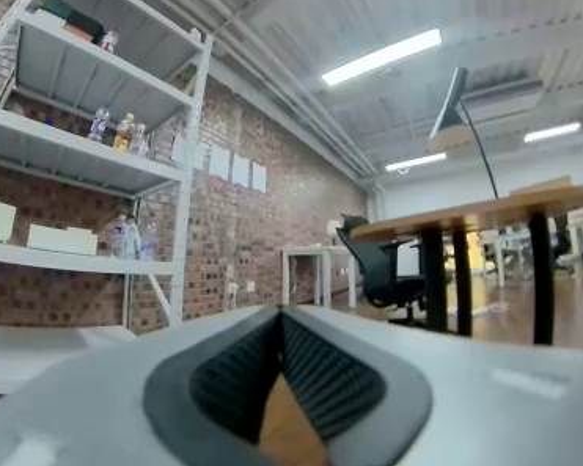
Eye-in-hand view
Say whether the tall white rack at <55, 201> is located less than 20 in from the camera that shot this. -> no
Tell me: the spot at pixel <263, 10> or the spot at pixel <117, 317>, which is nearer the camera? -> spot at pixel <117, 317>
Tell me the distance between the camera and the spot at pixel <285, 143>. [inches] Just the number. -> 107.7
